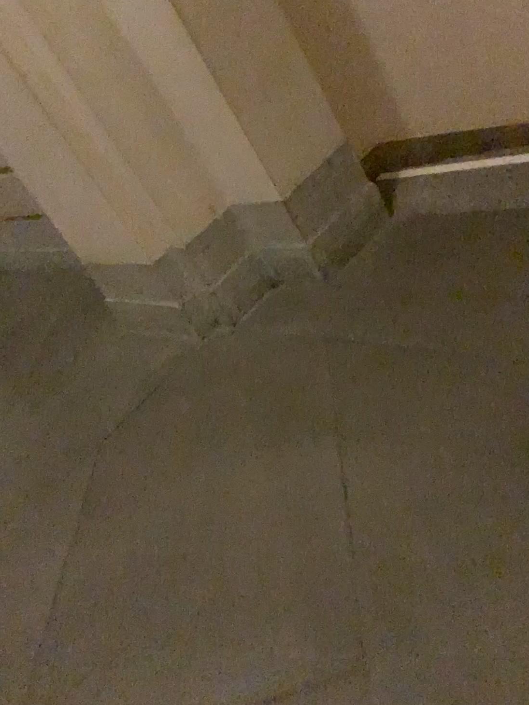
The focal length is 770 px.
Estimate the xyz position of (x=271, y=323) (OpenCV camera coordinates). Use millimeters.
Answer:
(23, -100, 2612)

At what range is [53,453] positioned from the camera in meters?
2.69

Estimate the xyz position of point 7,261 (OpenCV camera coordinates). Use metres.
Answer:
(-1.62, -0.57, 4.89)

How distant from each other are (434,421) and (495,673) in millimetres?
666

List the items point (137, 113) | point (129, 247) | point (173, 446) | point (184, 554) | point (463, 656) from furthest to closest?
1. point (129, 247)
2. point (137, 113)
3. point (173, 446)
4. point (184, 554)
5. point (463, 656)

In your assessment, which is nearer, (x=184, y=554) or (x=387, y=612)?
(x=387, y=612)

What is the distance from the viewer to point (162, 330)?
3053 mm

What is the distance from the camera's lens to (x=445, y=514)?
1557mm

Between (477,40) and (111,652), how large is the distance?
3.09m

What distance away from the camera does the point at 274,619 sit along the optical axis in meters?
1.57

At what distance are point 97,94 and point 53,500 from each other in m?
1.27

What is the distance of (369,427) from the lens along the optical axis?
6.23ft

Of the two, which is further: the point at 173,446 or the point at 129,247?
the point at 129,247

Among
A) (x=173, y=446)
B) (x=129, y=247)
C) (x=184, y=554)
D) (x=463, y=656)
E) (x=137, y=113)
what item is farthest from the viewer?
(x=129, y=247)

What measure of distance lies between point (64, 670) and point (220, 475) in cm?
59

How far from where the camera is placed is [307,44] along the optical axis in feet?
9.58

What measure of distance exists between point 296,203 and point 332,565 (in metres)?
1.33

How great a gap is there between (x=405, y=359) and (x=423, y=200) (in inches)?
36.0

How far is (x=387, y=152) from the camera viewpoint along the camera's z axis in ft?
10.4

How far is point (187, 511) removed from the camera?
2012 millimetres

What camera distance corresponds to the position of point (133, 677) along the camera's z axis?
1652 millimetres

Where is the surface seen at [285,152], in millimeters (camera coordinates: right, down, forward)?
(69, -650, 2485)
